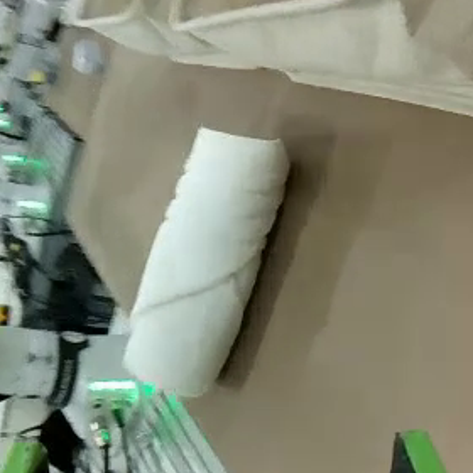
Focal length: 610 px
Verify: width of the white towel > 0.2 m?
a. No b. Yes
a
How far away does the white towel sit from the point where this was shot?
a. 0.452 m b. 0.238 m c. 0.066 m d. 0.126 m
a
